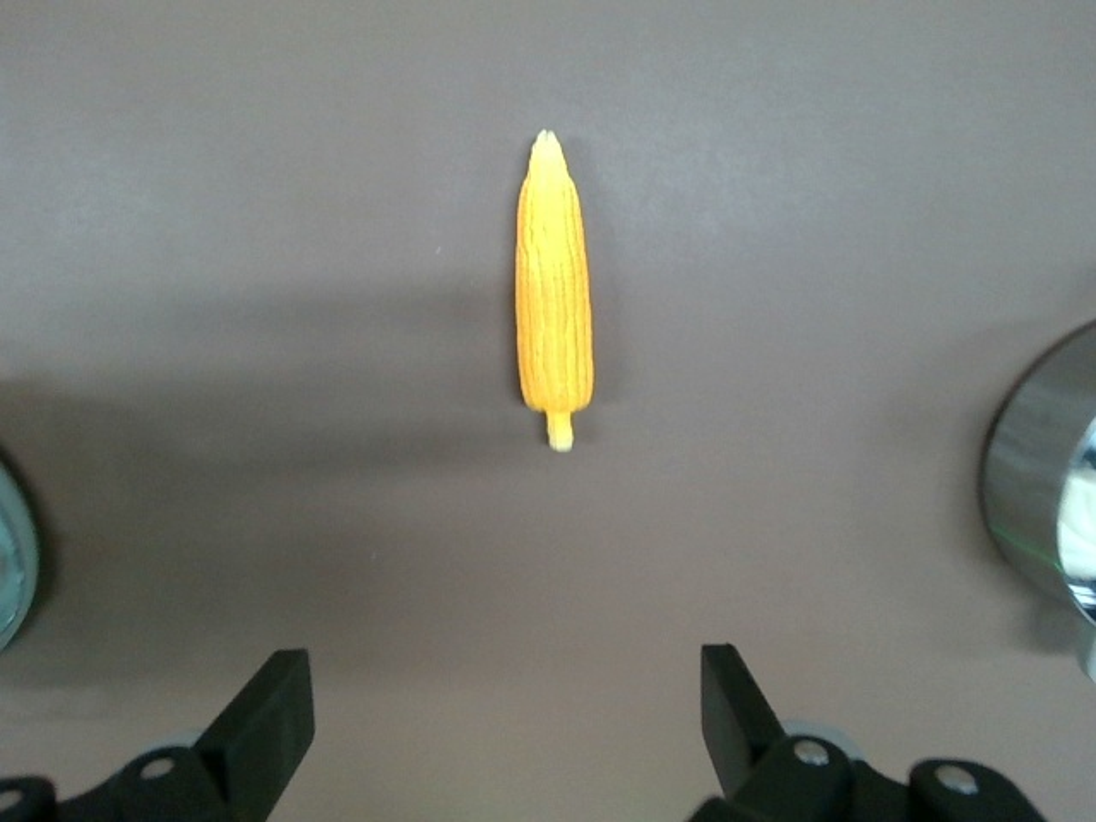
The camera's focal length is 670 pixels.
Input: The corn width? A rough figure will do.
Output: Maybe 46 mm.
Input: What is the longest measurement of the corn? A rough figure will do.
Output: It comes to about 209 mm.
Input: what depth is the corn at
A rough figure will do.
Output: The camera is 416 mm from the corn.
